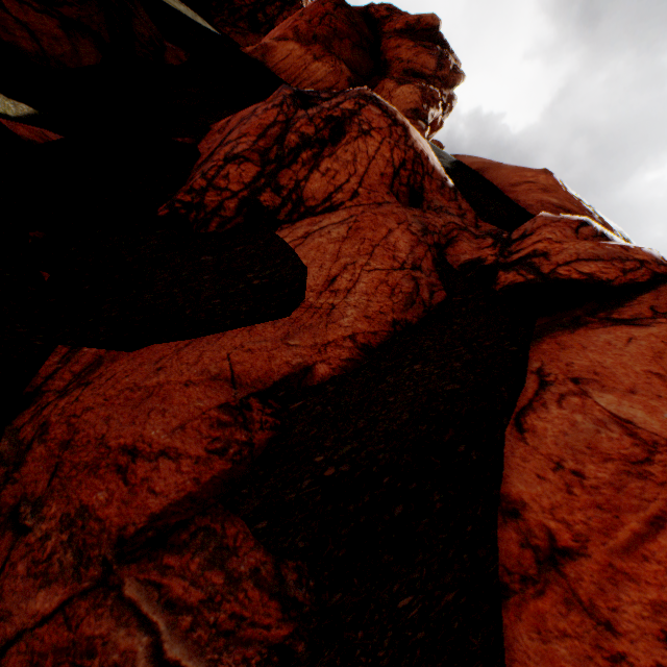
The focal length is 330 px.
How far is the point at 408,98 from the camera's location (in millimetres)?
16391

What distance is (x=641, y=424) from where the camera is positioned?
3344mm

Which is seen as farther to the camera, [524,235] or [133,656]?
[524,235]

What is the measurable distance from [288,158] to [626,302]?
5.95 meters

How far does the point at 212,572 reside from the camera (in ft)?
10.1

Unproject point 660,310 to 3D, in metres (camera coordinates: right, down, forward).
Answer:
(4.19, -0.30, 4.27)

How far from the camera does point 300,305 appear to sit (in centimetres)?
489

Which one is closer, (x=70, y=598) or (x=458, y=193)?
(x=70, y=598)

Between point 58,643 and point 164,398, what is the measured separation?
2122mm

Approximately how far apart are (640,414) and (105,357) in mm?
6249

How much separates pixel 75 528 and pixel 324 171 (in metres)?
6.26

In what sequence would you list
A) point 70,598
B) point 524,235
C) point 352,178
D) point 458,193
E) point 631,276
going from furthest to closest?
point 458,193 → point 352,178 → point 524,235 → point 631,276 → point 70,598

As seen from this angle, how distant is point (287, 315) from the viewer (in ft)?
15.7

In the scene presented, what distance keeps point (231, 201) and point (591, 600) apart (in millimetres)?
6968

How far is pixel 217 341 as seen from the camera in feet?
14.6

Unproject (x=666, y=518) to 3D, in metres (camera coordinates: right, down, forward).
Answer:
(2.84, 1.58, 2.84)

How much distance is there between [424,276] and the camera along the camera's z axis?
512 cm

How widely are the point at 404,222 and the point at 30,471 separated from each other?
597 cm

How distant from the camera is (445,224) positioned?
615 cm

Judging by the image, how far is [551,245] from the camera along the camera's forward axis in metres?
5.13

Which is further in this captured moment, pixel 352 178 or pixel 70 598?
pixel 352 178

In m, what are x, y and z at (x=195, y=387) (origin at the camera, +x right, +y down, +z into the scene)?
(-1.62, 0.63, 3.92)

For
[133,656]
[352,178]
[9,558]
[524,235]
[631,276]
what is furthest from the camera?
[352,178]
